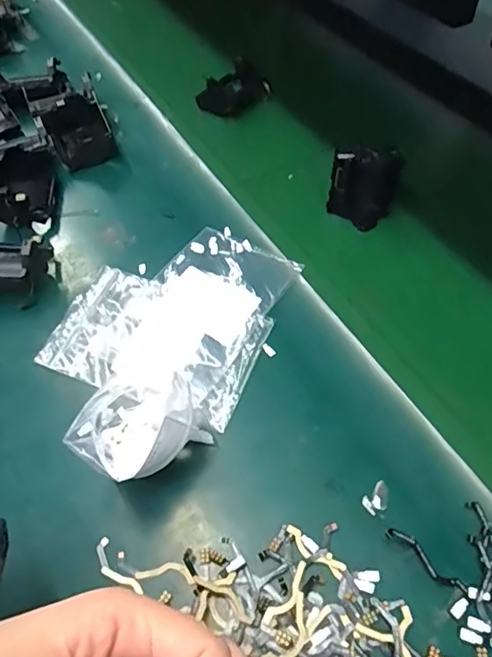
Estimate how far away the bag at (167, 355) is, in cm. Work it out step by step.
Opposite edges: (229, 230), (107, 477)
True size: about 19.6 cm
Size in the image = sqrt((229 - 107)^2 + (477 - 230)^2) = 275 px
Focal length: about 510 px
Distance from the camera = focal length * true size / size in the image = 510 * 19.6 / 275 = 36.3 cm
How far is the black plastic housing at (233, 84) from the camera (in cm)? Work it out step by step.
Opposite edges: (200, 109), (259, 71)
True size: about 7.8 cm
Size in the image = sqrt((259 - 200)^2 + (109 - 71)^2) = 70 px
Distance from the camera = focal length * true size / size in the image = 510 * 7.8 / 70 = 56.8 cm
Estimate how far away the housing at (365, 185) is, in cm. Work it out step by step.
Opposite edges: (365, 149), (365, 232)
True size: about 7.1 cm
Size in the image = 232 - 149 = 83 px
Distance from the camera = focal length * true size / size in the image = 510 * 7.1 / 83 = 43.6 cm
